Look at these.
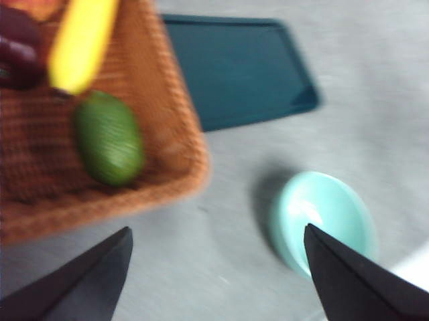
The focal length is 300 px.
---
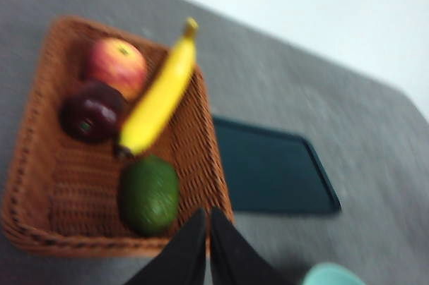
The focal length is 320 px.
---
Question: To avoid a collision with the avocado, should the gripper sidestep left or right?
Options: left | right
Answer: right

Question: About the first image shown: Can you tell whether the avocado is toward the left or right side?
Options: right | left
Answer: left

